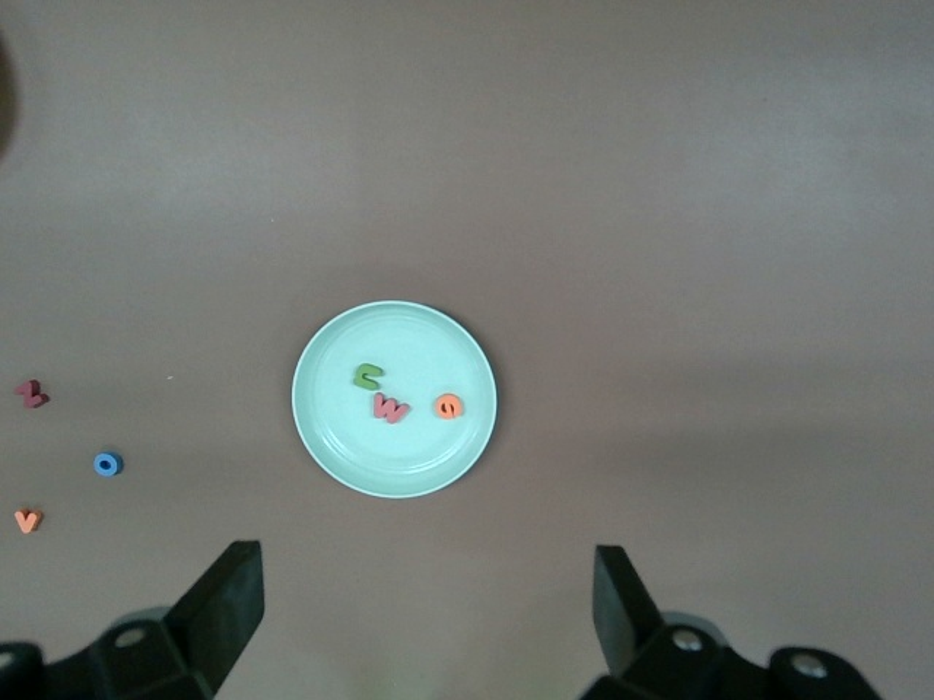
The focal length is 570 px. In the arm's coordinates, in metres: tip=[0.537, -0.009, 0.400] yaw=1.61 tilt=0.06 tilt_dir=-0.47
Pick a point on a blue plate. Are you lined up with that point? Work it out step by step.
Blue plate: at (429, 358)
Going straight down, the gripper lands at: (466, 348)
Error right in the picture ≈ -0.036 m
Error up in the picture ≈ -0.011 m
Picture right, in the arm's axes = (cos(yaw), sin(yaw)) = (cos(1.61), sin(1.61)) = (-0.039, 0.999)
Picture up, in the arm's axes = (-sin(yaw), cos(yaw)) = (-0.999, -0.039)
Move = error right * picture right + error up * picture up = -0.036 * (-0.039, 0.999) + (-0.011) * (-0.999, -0.039) = (0.012, -0.036) m
New position = tip + move = (0.537, -0.009) + (0.012, -0.036) = (0.549, -0.045) m
Length of the move = sqrt(0.012^2 + (-0.036)^2) = 0.038 m
Lined up (within 0.02 m)? 0.038 >= 0.02, so no
